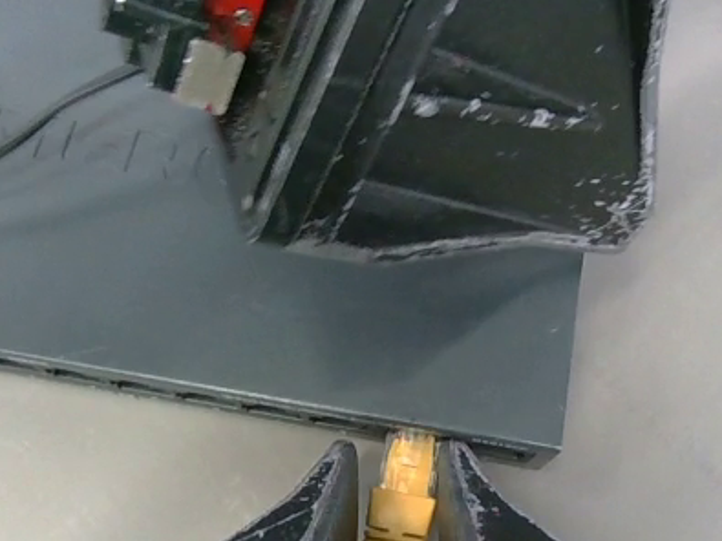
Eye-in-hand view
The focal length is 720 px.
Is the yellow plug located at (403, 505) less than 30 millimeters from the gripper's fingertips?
yes
